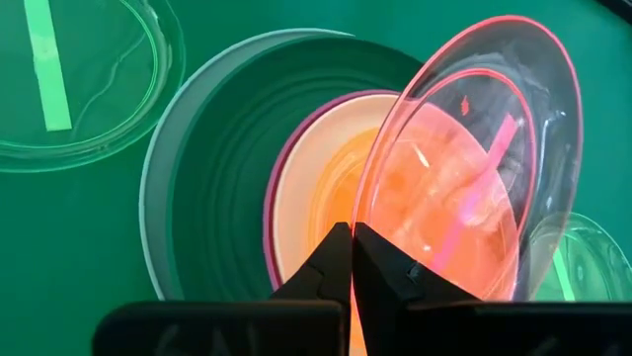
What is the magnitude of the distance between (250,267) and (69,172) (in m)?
0.12

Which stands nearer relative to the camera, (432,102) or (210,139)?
(432,102)

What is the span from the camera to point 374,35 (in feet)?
0.95

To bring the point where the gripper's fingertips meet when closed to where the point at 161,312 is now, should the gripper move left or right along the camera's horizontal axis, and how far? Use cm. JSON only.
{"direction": "left", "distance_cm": 2.8}

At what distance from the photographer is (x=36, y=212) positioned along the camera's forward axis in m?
0.18

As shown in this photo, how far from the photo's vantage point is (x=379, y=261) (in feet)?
0.25

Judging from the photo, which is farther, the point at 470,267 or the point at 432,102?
the point at 470,267

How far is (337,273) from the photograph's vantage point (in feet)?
0.23

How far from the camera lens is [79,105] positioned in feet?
0.64

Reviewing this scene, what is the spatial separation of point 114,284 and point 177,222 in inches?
1.99

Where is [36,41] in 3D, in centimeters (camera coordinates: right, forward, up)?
(-17.4, 19.6, 8.5)

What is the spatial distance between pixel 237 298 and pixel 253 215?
49mm

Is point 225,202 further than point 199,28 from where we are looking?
No

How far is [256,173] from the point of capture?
210 millimetres

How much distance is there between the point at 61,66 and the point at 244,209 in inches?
5.66

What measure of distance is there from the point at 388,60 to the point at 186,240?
191 mm

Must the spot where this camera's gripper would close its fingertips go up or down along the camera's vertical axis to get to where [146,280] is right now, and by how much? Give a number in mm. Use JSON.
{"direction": "down", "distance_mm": 40}

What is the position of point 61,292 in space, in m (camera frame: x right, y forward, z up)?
(-0.138, 0.171, -0.061)

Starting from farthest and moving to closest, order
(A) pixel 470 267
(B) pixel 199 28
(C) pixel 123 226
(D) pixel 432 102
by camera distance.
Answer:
1. (B) pixel 199 28
2. (C) pixel 123 226
3. (A) pixel 470 267
4. (D) pixel 432 102

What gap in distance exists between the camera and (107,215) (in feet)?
0.61

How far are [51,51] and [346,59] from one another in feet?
0.63

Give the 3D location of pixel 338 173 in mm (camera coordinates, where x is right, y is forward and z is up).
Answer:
(13, 213, 4)

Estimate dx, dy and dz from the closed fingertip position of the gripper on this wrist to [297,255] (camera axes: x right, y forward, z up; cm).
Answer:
(-2.3, 7.6, -2.5)

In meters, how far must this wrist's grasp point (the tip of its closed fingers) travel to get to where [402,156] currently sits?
0.04

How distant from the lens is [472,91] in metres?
0.14

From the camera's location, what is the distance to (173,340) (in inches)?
1.44

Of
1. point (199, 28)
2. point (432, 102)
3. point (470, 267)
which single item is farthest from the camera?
point (199, 28)
